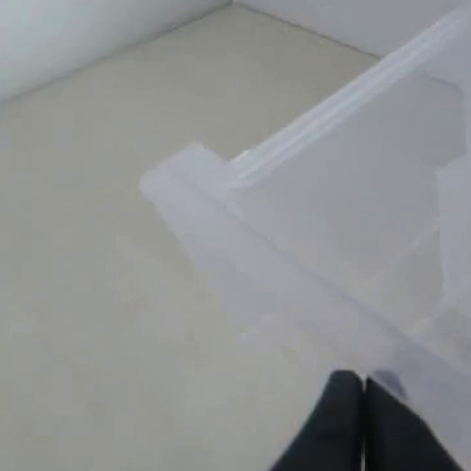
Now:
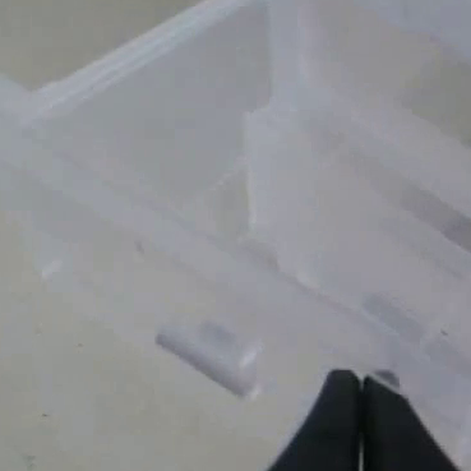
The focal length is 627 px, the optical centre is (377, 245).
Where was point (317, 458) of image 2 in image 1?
on the gripper
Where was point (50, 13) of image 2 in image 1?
[256, 109]
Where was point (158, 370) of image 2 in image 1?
hidden
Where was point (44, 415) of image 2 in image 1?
out of view
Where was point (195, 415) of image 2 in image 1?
out of view
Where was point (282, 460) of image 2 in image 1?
on the gripper
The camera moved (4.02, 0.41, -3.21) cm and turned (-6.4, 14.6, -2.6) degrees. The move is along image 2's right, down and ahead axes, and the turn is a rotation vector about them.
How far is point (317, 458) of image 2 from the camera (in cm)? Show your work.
Match in image 1: it moves with the camera, so can't triangulate
Estimated depth ≈ 8.4 cm
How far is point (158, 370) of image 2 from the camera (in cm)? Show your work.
Match in image 1: hidden, so can't triangulate
Estimated depth ≈ 35.0 cm
